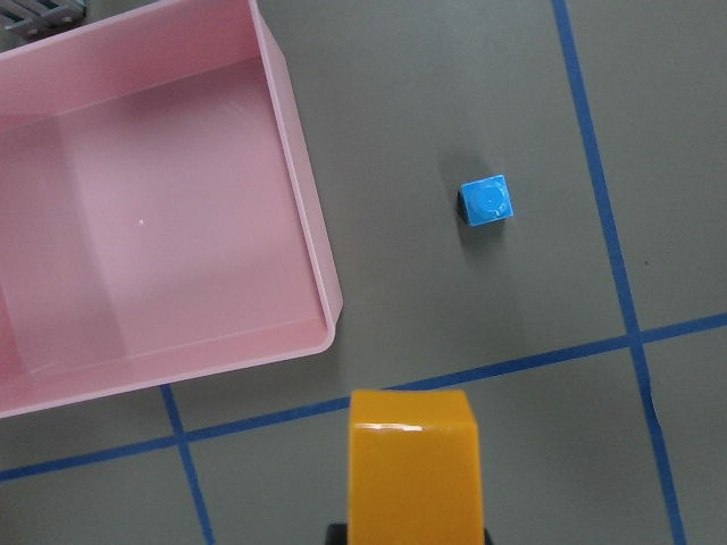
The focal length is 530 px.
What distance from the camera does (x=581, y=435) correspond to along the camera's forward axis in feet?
1.393

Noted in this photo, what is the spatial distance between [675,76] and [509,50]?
12.5 cm

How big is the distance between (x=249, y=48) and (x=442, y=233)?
0.212 meters

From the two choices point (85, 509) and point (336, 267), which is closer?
point (336, 267)

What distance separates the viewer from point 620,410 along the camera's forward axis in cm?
41.9

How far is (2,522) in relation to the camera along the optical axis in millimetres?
495

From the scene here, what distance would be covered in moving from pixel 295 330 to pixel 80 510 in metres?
0.282

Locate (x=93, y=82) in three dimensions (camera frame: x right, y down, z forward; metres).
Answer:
(-0.214, -0.149, 0.413)

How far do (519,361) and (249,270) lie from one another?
23.6cm

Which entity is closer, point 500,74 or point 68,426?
point 500,74

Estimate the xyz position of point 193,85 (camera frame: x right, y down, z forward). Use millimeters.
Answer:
(-143, -154, 437)

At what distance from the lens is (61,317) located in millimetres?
469

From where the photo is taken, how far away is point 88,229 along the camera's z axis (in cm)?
45.9

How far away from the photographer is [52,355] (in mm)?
473

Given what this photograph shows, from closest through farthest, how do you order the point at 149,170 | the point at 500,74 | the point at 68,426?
the point at 500,74 → the point at 149,170 → the point at 68,426

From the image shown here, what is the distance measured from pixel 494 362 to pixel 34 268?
410 millimetres

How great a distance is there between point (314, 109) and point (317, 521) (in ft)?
1.153

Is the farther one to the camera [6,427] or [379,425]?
[6,427]

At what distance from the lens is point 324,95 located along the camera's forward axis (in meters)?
0.426

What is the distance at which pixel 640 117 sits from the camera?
400mm

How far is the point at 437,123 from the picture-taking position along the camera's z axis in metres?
0.418

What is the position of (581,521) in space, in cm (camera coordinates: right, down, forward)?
(17.7, 20.6, 43.0)

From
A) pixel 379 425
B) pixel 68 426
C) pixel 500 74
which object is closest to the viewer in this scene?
pixel 379 425
